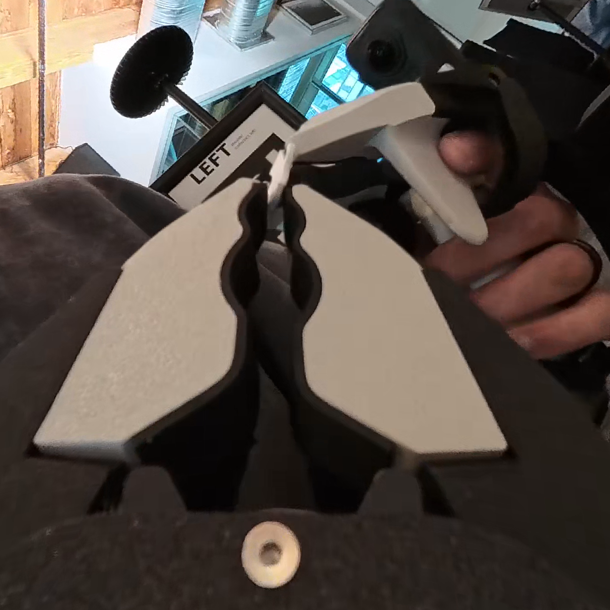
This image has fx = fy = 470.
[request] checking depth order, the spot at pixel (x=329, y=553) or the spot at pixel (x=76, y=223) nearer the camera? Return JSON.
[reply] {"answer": "spot at pixel (x=329, y=553)"}
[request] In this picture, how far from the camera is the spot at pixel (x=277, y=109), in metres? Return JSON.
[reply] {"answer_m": 0.663}
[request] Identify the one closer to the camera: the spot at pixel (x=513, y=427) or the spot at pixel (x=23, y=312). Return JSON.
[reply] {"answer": "spot at pixel (x=513, y=427)"}
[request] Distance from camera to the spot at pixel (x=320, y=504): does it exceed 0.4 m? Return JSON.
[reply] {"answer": false}
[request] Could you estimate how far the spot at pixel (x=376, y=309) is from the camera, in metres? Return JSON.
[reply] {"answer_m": 0.088}
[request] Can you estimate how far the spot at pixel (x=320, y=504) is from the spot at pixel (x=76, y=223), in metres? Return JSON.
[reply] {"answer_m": 0.234}
